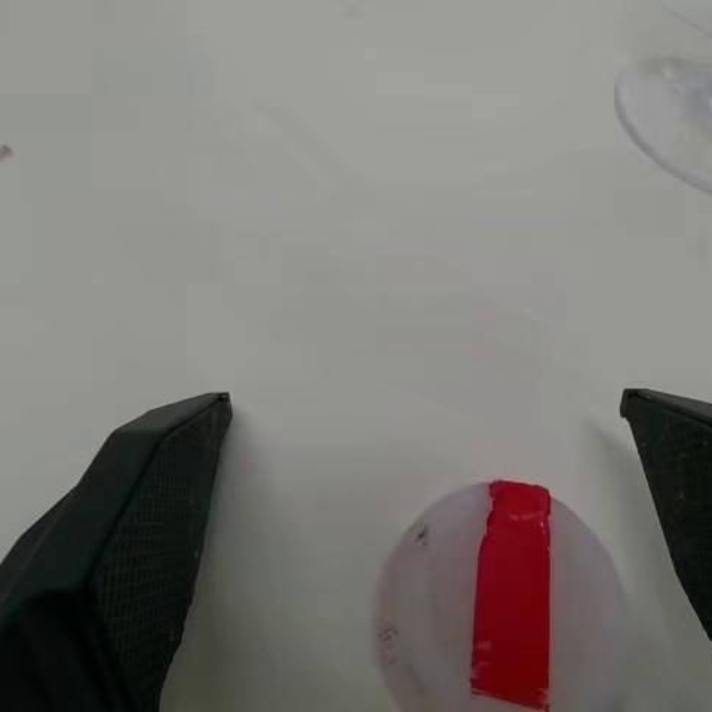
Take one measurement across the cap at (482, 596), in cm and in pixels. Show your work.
Actual size ≈ 3.9 cm
Opposite edges: (377, 596), (623, 596)
Size in the image = 623 - 377 = 246 px
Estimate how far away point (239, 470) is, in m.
0.102
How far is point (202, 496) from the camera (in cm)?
8.2
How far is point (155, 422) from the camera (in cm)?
7.8
